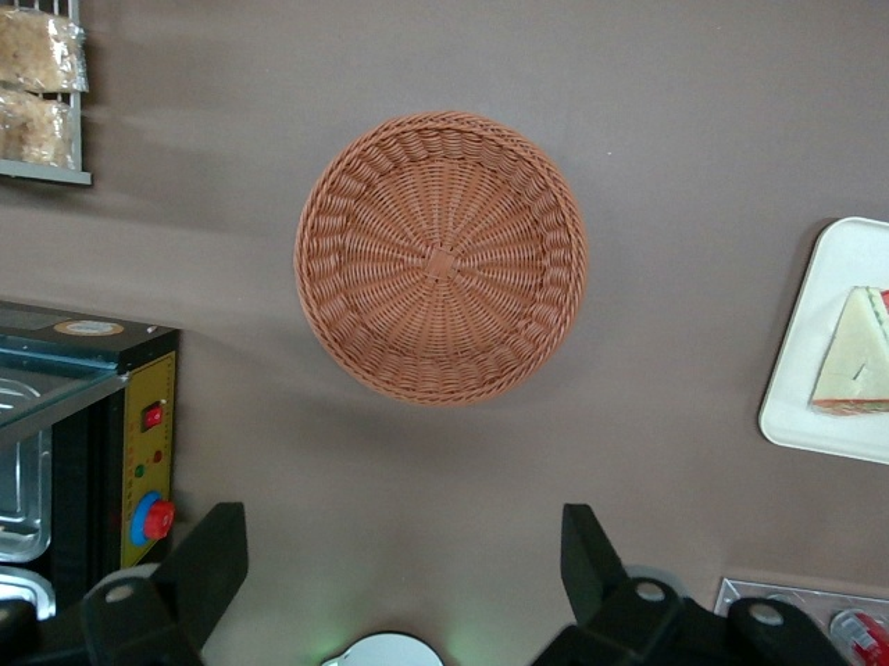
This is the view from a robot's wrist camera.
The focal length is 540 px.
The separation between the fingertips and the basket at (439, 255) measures 440 mm.
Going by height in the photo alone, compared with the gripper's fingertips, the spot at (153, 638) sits lower.
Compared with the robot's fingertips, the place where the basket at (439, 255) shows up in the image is higher.
